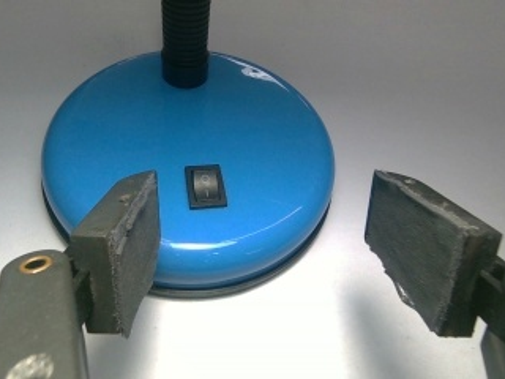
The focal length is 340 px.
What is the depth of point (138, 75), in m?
0.18
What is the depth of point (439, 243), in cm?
7.4
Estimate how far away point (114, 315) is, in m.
0.07
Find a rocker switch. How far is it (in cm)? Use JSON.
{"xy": [205, 188], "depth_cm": 13.9}
